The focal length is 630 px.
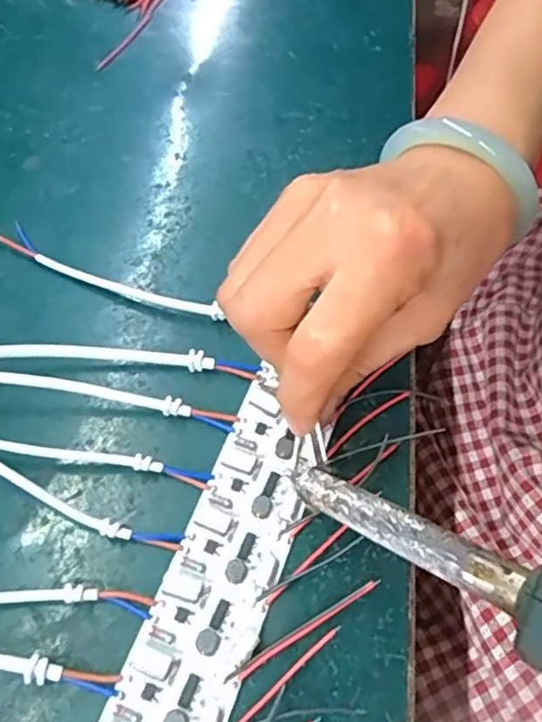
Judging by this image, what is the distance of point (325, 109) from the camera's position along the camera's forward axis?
0.34m

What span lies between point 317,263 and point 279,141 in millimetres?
152

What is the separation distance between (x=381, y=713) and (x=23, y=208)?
0.866ft

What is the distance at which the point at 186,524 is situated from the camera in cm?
23.4

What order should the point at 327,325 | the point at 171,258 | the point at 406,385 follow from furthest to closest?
the point at 171,258
the point at 406,385
the point at 327,325

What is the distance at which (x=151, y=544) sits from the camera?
0.23 m

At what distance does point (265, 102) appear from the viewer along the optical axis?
342 millimetres

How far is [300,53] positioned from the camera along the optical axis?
1.196ft

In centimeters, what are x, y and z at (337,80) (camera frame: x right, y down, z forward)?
(3.8, -16.1, 35.4)

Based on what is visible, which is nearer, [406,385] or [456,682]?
[406,385]

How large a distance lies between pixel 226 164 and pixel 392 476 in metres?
0.18

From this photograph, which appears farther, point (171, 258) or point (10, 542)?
point (171, 258)

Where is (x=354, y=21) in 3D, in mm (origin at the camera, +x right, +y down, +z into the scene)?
(51, -210, 381)

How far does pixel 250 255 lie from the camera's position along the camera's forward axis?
22.5 cm

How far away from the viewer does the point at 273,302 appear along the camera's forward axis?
0.21m

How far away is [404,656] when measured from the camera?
0.705 feet

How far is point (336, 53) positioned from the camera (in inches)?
14.44

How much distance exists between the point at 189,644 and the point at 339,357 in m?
0.11

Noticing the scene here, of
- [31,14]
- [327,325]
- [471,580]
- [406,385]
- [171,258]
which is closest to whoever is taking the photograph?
[471,580]

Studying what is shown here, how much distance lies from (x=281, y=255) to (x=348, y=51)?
22.0 centimetres

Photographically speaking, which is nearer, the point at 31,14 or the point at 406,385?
the point at 406,385

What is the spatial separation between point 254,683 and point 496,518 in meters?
0.19

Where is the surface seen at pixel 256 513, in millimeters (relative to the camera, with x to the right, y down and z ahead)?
(-5, 56, 234)
